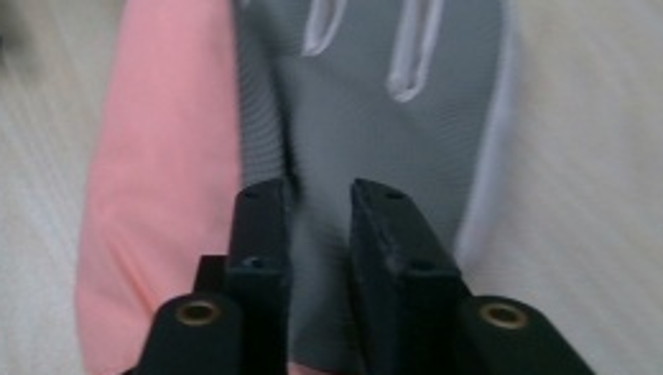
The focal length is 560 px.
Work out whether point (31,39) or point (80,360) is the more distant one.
Point (31,39).
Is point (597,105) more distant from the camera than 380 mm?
Nope.
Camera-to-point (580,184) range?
167 mm.
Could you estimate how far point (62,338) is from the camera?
150 mm.
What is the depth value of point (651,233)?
162 mm.
